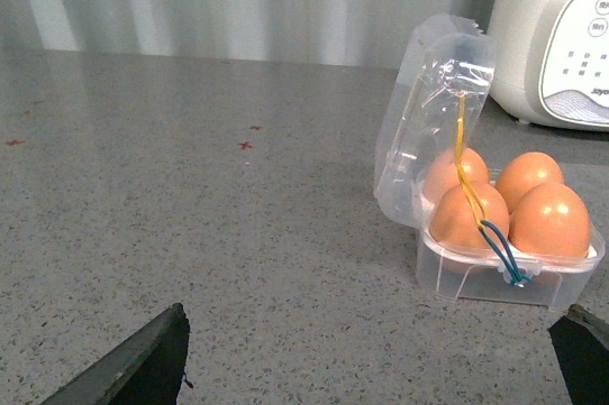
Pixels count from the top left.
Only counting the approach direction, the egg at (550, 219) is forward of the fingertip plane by 12.3 cm.
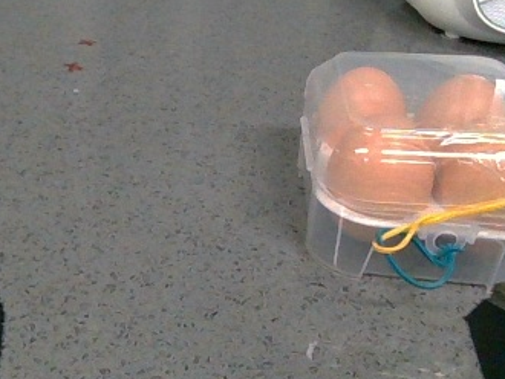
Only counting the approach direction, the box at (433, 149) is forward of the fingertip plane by 13.1 cm.
